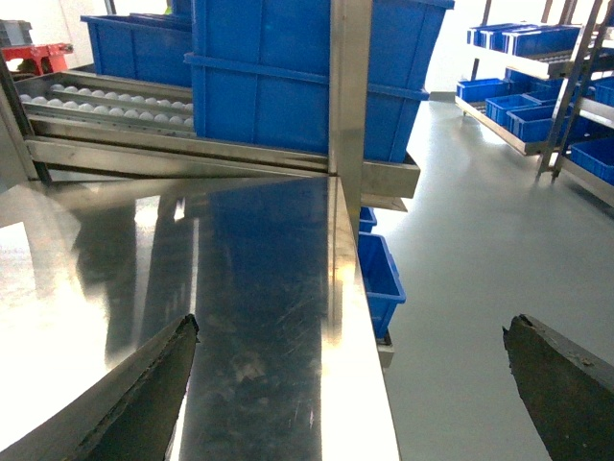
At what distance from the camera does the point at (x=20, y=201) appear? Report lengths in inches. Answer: Around 25.9 inches
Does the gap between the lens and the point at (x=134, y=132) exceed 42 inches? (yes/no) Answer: No
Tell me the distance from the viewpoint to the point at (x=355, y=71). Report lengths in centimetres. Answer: Around 65.2 centimetres
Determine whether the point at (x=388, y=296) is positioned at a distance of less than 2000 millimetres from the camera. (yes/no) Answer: Yes
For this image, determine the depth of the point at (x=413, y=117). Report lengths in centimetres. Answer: Around 78.0 centimetres
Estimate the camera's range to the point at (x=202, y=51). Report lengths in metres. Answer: Around 0.729 metres
